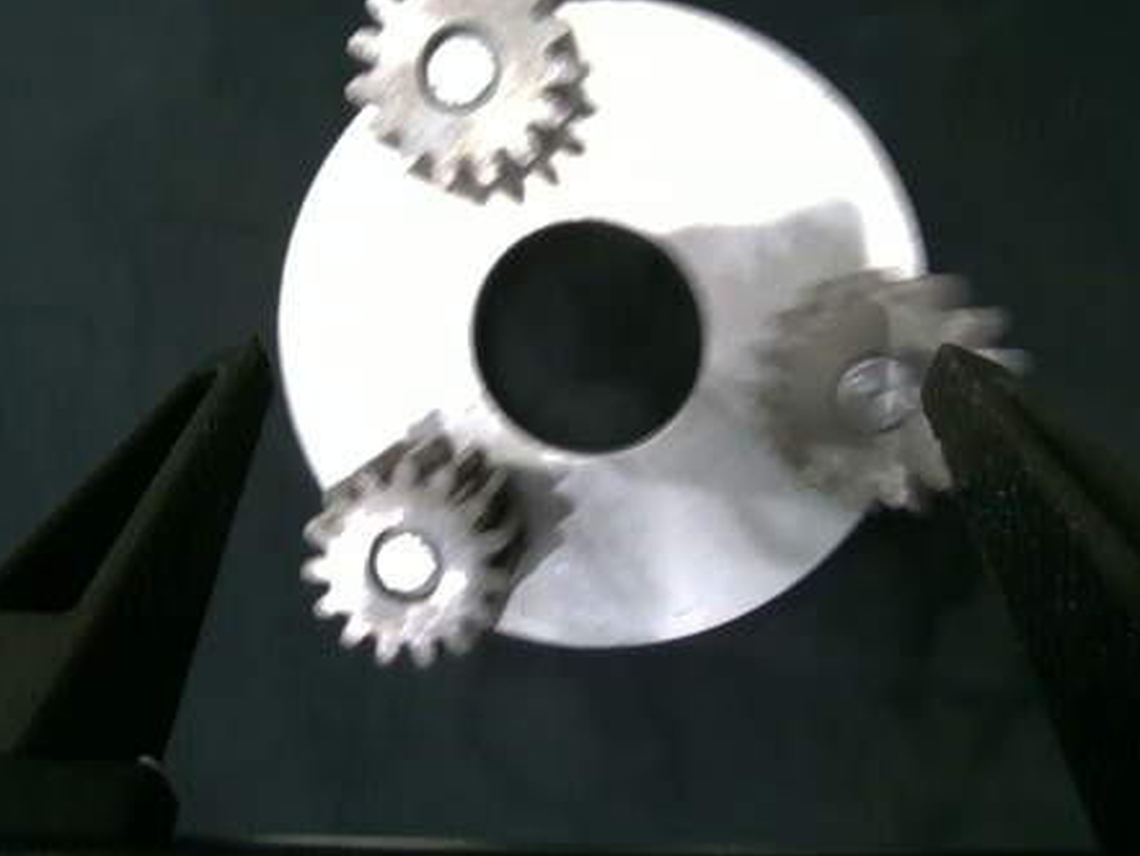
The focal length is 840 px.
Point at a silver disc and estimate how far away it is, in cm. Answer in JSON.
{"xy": [730, 164], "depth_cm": 17.1}
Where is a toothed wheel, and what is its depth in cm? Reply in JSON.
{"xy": [414, 531], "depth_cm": 16.1}
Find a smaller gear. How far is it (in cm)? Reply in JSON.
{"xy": [864, 334], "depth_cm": 14.9}
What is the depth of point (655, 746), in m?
0.197
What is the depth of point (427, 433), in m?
0.186
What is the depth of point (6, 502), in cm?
21.4
